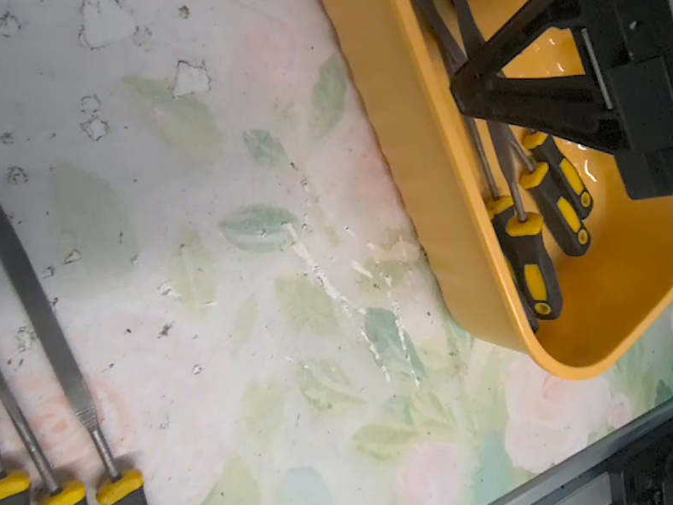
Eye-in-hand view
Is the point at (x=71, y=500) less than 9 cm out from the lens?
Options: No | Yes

No

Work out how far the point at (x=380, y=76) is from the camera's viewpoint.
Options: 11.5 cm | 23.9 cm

23.9 cm

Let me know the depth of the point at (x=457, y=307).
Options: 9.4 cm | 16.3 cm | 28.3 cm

28.3 cm

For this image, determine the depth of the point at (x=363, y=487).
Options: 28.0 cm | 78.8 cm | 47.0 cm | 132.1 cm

28.0 cm

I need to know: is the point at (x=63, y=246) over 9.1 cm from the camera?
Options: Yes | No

Yes

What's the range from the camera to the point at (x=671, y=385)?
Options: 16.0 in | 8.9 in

16.0 in

